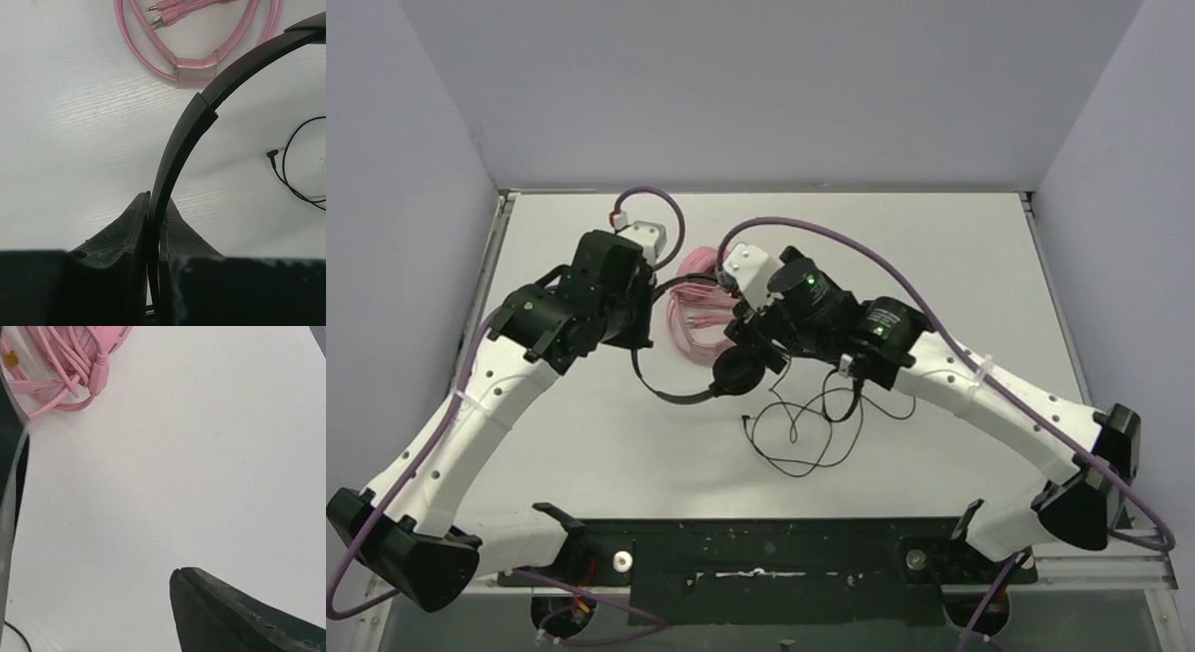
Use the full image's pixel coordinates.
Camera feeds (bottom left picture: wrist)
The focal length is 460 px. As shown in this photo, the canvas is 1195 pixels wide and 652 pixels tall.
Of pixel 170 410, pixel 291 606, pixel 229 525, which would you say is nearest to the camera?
pixel 170 410

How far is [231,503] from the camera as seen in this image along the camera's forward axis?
1.692 ft

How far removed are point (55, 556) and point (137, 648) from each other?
12.5 cm

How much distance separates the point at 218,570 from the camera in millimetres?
503

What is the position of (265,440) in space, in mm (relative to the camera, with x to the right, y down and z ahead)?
(107, -52, 548)

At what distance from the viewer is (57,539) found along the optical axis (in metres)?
0.40

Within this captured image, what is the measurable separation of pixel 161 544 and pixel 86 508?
0.292ft

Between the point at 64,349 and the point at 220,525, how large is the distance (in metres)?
0.26

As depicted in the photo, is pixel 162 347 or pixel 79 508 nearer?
pixel 79 508

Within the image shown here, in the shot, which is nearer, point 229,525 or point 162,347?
point 162,347

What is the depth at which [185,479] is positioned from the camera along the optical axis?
48.2 cm

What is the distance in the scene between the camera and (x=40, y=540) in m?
0.39

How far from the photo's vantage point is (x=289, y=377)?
57.4 centimetres

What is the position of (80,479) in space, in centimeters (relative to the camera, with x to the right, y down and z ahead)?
(-7.4, -0.8, 41.3)

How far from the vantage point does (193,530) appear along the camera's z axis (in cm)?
48.6

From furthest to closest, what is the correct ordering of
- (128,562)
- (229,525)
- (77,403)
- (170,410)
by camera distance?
(229,525) > (170,410) > (128,562) > (77,403)

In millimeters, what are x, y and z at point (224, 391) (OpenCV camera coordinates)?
(60, -101, 516)

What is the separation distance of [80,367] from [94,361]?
0.039 feet

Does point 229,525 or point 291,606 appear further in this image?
point 291,606

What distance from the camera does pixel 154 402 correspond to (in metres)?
0.46

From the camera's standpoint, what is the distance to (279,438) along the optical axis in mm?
561

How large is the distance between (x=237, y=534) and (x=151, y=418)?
0.516 ft

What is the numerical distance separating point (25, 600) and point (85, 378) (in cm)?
19.0
